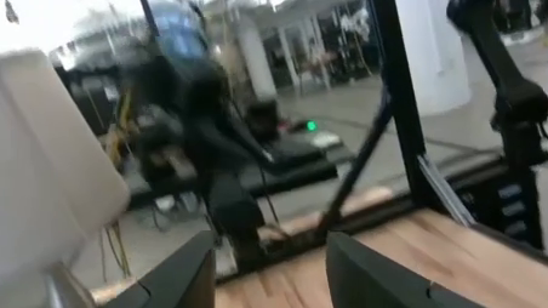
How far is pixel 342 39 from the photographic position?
14.326 feet

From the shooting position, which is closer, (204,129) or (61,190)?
(61,190)

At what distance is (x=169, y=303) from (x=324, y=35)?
14.836 ft

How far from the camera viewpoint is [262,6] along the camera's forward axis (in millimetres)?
4219

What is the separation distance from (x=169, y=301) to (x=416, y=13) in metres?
3.945

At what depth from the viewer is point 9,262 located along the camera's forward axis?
1.174 feet

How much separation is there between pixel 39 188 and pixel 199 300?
0.377 metres

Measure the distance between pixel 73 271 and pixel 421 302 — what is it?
43.9cm

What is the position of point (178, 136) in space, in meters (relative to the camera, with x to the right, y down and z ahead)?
(-0.111, -0.020, 0.451)

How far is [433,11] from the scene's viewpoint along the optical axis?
11.685 ft

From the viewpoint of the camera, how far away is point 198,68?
453 millimetres

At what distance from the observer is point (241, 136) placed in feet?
1.457

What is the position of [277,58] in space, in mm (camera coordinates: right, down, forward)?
(20, -1020, 4332)

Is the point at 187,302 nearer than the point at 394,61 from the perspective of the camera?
Yes

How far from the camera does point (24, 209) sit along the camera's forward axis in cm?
36.9

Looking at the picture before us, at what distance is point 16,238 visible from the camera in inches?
14.25

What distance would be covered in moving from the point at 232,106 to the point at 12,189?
9.94 inches

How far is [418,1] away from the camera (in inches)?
140.52

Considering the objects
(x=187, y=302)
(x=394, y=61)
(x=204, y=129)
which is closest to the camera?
(x=187, y=302)

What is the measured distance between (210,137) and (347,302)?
14.61 inches

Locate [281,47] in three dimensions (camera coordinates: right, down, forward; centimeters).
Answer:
(7.1, -113.4, 432.9)

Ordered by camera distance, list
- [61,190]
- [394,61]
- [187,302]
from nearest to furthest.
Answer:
[187,302]
[61,190]
[394,61]
